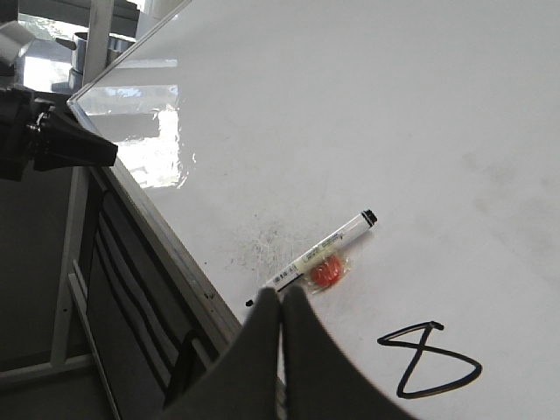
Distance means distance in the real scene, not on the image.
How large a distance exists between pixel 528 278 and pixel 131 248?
56.7 cm

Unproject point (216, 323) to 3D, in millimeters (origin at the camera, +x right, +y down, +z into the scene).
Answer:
(-62, 113, 397)

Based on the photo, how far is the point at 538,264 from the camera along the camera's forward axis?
306mm

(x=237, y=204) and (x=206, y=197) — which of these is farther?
(x=206, y=197)

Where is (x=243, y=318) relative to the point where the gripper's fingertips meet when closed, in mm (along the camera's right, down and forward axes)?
(-37, 77, 277)

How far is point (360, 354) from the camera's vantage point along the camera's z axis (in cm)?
32.8

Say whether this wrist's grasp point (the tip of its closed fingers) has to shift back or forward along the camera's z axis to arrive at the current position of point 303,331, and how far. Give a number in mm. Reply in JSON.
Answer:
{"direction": "back", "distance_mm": 31}

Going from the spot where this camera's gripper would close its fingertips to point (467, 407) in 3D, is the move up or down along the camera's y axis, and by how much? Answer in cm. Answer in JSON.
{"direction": "down", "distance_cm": 10.1}

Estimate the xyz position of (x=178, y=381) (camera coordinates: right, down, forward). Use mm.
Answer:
(-134, 232, 555)

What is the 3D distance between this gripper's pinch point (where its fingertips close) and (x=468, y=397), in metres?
0.224

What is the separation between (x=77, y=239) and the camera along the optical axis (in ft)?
3.438

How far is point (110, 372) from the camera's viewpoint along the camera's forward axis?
2.595 feet

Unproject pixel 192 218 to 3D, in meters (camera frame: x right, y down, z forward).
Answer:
(-0.108, 0.021, 0.506)

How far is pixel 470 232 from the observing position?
1.123 feet

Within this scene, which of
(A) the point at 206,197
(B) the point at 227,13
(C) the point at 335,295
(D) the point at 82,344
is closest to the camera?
(C) the point at 335,295

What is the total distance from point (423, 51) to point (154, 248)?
1.267 ft

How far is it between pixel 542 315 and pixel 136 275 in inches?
21.81

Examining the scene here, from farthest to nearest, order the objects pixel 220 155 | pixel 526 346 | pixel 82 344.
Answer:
pixel 82 344, pixel 220 155, pixel 526 346

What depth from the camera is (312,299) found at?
37.5cm

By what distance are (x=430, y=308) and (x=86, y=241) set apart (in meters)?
0.896

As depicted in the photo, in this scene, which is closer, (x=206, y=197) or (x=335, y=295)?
(x=335, y=295)

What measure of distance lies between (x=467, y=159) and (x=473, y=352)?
167 mm

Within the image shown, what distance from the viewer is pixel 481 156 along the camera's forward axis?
1.230 feet

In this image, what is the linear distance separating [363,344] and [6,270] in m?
1.001

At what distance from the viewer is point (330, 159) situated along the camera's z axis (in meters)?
0.458

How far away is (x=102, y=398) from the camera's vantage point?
1.210 meters

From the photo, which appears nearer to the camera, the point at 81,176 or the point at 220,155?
the point at 220,155
